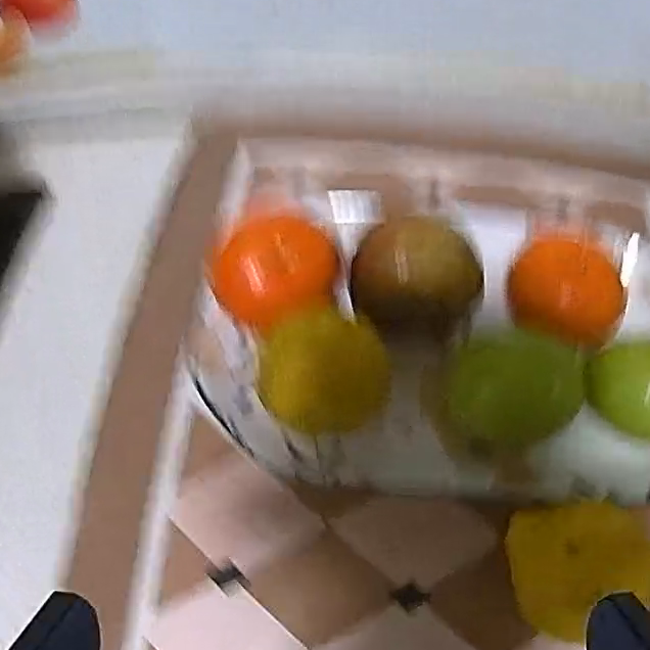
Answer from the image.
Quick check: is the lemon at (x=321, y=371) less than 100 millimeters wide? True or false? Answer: true
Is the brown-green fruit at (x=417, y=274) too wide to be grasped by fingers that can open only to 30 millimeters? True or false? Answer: true
